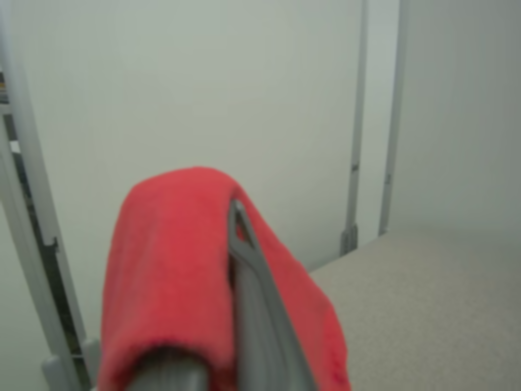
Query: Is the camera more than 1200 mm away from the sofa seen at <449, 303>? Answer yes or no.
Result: No
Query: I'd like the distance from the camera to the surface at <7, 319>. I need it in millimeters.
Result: 431
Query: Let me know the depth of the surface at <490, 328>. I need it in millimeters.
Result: 458
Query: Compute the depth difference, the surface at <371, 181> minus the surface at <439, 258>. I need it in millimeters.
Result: 460
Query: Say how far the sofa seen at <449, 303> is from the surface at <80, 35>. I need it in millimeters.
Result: 816
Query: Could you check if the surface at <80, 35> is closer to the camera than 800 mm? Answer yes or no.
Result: Yes
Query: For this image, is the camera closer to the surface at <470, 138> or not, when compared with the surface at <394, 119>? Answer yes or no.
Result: Yes
